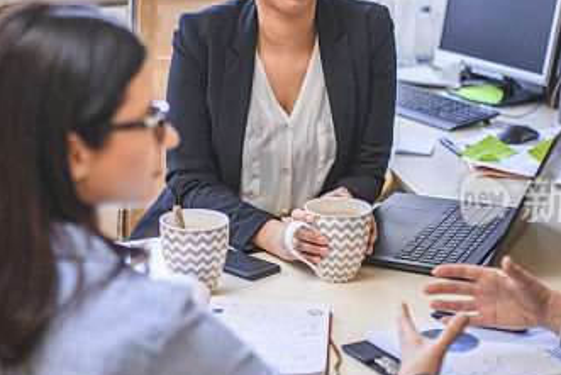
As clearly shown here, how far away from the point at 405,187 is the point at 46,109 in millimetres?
1364

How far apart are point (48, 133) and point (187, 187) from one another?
1087 millimetres

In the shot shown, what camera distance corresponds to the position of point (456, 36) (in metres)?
3.19

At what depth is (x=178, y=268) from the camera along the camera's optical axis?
1.67 metres

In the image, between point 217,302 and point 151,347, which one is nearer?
point 151,347

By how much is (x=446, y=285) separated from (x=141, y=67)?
2.19ft

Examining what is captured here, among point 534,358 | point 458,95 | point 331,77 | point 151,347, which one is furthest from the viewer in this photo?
point 458,95

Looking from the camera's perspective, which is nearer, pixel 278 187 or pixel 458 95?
pixel 278 187

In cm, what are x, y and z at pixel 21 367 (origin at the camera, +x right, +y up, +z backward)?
(-23, -16, -103)

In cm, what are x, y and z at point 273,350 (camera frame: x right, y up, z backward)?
(-1, -21, -149)

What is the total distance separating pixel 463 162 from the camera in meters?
2.47

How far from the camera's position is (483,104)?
2.90 metres

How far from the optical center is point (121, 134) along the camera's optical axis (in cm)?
112

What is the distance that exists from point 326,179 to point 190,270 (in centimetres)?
68

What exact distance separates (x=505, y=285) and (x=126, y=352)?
711mm

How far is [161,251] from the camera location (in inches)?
70.3

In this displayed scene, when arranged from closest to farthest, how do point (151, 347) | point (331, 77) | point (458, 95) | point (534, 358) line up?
point (151, 347)
point (534, 358)
point (331, 77)
point (458, 95)

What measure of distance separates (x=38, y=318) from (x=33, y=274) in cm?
4

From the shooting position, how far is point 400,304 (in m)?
1.52

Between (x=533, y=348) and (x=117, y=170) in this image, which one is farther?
(x=533, y=348)

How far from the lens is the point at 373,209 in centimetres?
191

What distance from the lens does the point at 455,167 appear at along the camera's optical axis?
244 cm

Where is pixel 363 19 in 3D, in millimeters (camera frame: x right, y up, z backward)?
(160, 328, -2328)
